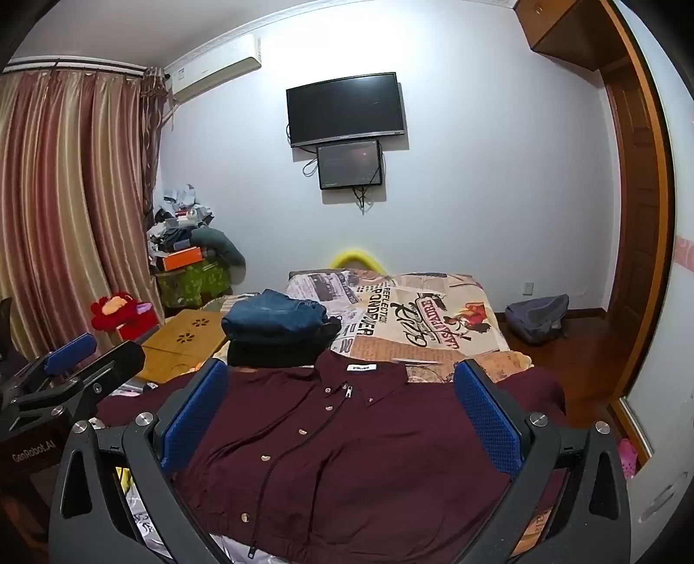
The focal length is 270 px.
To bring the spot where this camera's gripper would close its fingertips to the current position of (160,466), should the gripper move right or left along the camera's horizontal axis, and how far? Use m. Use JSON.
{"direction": "left", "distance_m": 0.047}

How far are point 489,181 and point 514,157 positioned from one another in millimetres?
260

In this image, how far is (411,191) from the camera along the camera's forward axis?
1.531 m

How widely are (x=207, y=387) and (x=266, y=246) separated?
1.895 meters

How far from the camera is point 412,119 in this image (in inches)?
53.66

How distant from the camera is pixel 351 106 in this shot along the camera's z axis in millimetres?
1366

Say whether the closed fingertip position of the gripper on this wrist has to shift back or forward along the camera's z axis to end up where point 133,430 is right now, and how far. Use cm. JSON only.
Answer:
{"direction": "back", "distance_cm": 7.5}

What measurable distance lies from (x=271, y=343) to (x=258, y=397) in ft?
0.459

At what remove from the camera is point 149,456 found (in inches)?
1.86

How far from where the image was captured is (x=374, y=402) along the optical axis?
45.3 centimetres

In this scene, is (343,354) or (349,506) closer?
(349,506)

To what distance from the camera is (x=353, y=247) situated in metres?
1.749

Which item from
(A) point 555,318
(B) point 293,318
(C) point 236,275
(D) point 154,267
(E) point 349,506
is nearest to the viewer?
(E) point 349,506

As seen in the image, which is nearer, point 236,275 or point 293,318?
point 293,318

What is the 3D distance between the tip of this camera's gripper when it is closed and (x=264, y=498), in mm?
239

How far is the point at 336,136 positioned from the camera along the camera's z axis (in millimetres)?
1454

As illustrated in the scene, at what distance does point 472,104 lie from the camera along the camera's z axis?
4.028ft

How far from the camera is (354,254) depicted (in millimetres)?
1753

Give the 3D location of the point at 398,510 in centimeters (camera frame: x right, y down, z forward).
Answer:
(6.3, 23.1, 20.1)

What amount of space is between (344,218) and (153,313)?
1.286 m

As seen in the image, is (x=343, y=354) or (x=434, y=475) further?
(x=343, y=354)

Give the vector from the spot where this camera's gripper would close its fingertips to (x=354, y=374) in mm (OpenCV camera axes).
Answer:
(33, 143, 404)

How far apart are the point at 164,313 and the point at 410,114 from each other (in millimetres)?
2195

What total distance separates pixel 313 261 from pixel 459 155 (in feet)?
3.968

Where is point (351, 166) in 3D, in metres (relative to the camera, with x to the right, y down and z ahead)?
(0.086, -0.725, 1.496)

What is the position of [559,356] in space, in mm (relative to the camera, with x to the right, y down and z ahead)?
(1324, 416, 1153)

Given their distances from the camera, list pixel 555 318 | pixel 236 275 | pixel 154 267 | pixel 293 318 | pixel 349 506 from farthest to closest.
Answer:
pixel 236 275 → pixel 154 267 → pixel 555 318 → pixel 293 318 → pixel 349 506
